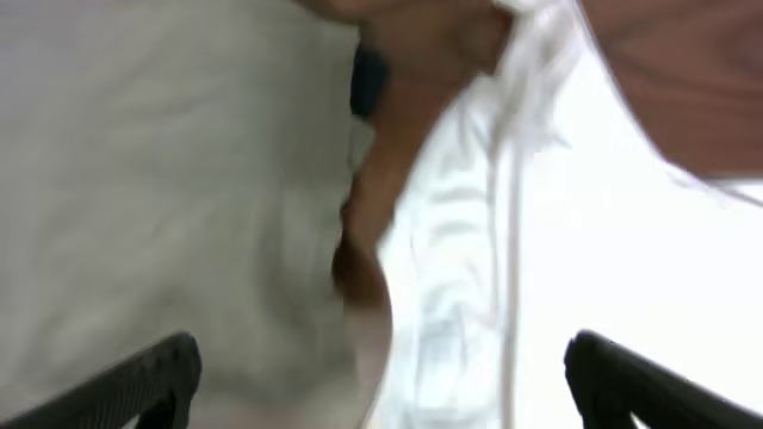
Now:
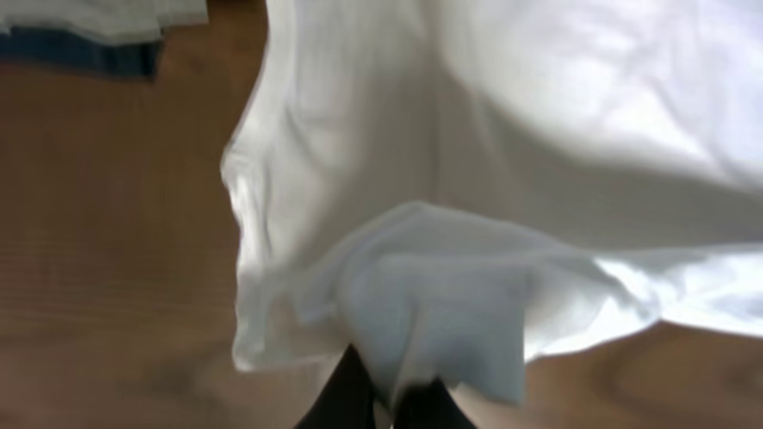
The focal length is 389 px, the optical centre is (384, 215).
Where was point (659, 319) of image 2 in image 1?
out of view
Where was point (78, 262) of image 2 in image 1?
out of view
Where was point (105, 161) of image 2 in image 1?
out of view
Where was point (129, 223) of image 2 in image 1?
out of view
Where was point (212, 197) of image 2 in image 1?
out of view
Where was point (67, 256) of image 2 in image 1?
out of view
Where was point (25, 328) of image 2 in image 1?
out of view
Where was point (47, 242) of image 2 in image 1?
out of view
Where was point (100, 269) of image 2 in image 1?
out of view
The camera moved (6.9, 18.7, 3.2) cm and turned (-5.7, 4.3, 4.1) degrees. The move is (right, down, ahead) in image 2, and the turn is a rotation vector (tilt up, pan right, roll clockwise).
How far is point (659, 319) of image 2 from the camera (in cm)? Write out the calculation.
In image 1: out of view, so can't triangulate
Depth by eye ~ 26.7 cm
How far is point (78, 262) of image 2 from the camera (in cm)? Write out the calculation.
In image 1: out of view, so can't triangulate
Depth by eye ~ 26.6 cm
